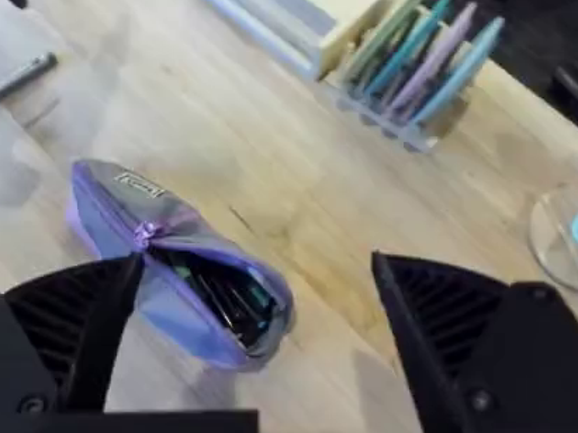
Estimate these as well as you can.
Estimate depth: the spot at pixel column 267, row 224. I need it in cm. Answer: Depth: 47.7 cm.
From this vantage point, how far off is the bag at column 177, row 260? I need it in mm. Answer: The camera is 382 mm from the bag at column 177, row 260.
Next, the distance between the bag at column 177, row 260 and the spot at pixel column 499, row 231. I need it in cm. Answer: I get 30.3 cm.
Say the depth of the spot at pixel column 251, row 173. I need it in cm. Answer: I'd say 49.3 cm.
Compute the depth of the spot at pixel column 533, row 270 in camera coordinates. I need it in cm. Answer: Estimated at 48.6 cm.
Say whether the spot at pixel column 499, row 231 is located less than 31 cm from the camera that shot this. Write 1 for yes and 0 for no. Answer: 0
